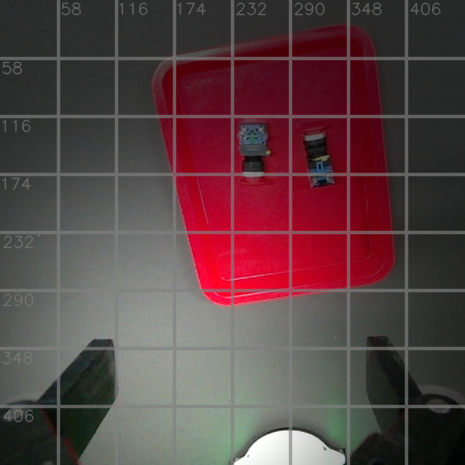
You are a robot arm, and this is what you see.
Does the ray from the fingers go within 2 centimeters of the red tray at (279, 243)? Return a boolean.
False
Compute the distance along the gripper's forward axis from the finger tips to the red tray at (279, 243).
The red tray at (279, 243): 43.2 centimeters.
